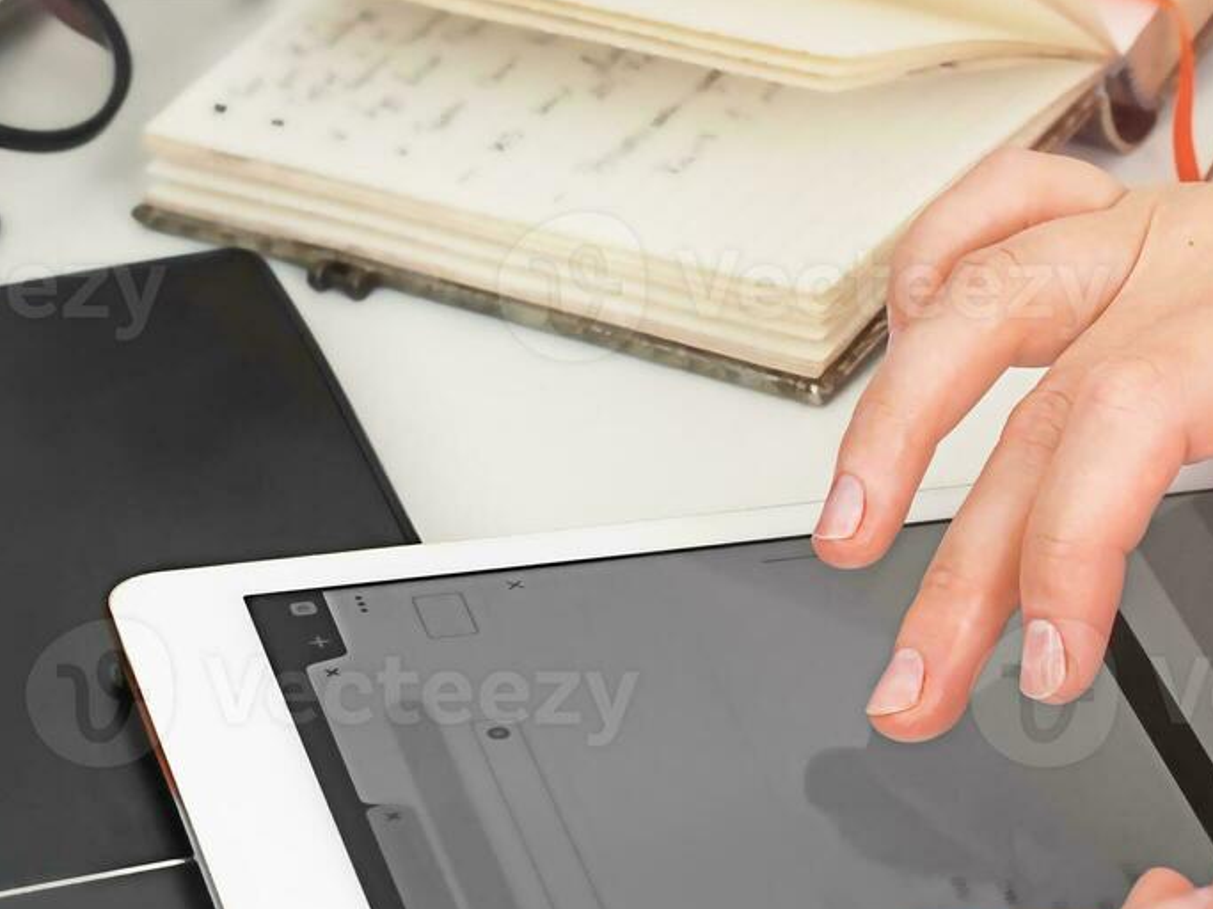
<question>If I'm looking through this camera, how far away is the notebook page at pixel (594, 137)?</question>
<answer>21.8 in</answer>
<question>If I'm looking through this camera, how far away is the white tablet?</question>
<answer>17.3 in</answer>
